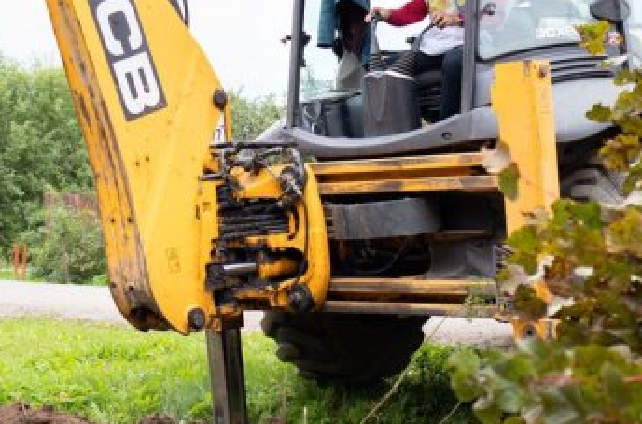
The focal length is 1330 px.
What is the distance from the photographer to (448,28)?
6.82 metres

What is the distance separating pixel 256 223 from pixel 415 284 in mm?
846

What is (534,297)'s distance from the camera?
3.20 metres

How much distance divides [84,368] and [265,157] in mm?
3904

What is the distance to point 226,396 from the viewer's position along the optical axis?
24.1ft

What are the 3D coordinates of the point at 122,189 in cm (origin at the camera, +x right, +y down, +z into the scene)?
(-96, -11, 642)

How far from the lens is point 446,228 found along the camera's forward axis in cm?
679

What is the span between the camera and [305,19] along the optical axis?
297 inches

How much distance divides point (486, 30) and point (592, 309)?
365cm

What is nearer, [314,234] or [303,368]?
[314,234]

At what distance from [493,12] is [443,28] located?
1.04ft

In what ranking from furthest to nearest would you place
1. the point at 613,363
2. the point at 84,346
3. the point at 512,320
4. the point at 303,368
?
the point at 84,346 → the point at 303,368 → the point at 512,320 → the point at 613,363

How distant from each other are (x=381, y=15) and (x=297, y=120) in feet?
2.66

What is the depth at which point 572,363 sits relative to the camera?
2.60m

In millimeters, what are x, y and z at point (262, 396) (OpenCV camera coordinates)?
(-373, 1147, 8415)

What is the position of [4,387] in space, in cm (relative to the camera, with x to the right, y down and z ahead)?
(-216, 120, 902)

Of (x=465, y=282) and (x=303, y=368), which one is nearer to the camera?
(x=465, y=282)

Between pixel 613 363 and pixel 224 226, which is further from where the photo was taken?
pixel 224 226

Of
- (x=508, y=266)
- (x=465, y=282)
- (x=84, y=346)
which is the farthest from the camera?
(x=84, y=346)

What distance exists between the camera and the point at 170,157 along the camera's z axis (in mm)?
6580

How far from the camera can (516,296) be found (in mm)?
3238

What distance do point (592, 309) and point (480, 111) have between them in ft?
11.0

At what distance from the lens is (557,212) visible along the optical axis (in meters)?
2.97
